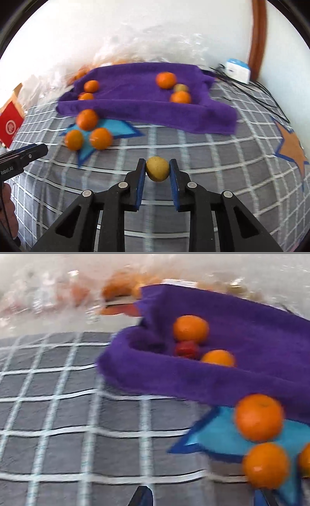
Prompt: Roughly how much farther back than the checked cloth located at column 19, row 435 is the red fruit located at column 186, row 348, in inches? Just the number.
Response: 2.4

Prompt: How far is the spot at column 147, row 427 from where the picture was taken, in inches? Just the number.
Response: 6.9

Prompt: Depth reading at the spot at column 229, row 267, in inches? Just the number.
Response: 15.1

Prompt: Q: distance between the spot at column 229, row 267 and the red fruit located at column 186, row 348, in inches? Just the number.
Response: 10.3

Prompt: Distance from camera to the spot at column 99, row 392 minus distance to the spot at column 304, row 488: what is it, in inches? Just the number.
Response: 2.5

